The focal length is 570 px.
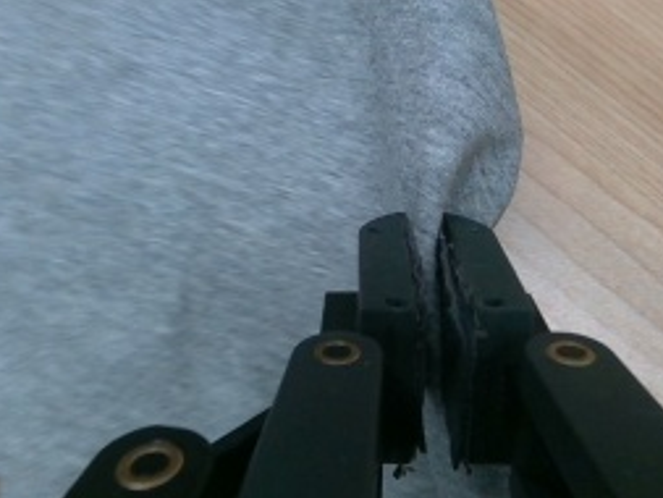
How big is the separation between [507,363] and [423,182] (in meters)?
0.036

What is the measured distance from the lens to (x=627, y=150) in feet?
0.432

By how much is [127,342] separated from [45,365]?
0.065ft

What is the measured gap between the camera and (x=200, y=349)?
0.134m

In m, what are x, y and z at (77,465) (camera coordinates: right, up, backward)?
(-0.057, -0.048, -0.134)

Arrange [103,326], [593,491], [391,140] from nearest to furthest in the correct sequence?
[593,491], [391,140], [103,326]

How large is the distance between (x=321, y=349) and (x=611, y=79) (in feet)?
0.361

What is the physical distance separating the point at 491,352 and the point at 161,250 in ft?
0.300

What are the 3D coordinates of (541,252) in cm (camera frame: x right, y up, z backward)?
(4.9, -0.1, -13.0)

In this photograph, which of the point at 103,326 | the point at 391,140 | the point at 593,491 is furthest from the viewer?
the point at 103,326

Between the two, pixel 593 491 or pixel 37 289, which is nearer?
pixel 593 491

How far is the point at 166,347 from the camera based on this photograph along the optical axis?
0.135 m

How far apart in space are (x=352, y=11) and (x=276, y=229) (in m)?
0.057

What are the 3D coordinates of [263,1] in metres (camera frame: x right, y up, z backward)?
(-0.017, 0.064, -0.145)

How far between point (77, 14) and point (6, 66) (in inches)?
0.89

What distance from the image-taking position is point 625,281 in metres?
0.127

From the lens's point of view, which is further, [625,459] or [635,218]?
[635,218]

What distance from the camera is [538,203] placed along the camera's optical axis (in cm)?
13.3

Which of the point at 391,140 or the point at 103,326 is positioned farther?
the point at 103,326

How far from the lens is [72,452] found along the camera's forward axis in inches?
5.30

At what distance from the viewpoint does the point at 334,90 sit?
13.9cm

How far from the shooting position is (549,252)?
13.0 cm

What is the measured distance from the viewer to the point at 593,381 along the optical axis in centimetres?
6.2
